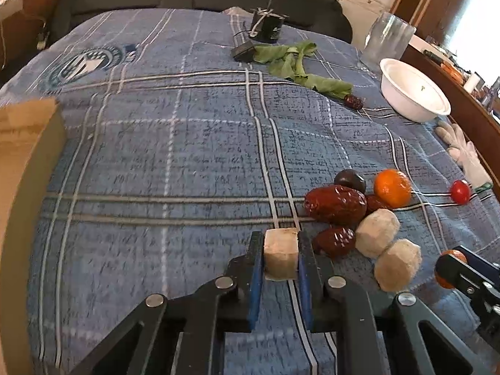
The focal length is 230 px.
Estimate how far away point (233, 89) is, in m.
0.219
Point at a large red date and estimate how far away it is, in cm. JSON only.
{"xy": [335, 205], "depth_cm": 14.3}
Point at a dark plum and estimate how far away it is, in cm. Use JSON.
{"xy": [350, 180], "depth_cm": 16.7}
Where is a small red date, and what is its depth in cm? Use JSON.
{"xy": [335, 241], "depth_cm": 13.3}
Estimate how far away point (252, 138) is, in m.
0.182
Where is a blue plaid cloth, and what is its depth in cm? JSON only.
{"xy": [162, 151], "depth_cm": 15.0}
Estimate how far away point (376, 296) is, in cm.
7.4
